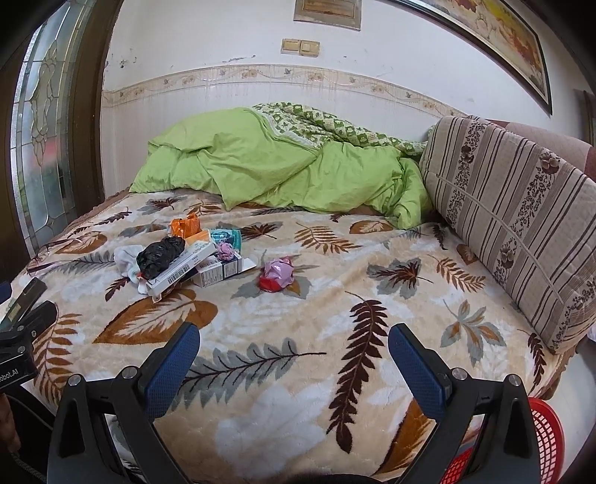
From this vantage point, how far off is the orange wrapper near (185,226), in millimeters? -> 413 millimeters.
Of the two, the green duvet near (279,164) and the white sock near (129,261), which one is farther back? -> The green duvet.
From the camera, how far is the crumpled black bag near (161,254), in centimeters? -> 27.0 centimeters.
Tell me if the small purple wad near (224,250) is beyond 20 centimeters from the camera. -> Yes.
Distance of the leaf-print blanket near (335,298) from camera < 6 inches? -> No.
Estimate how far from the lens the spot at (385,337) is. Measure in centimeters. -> 27.3 centimeters.
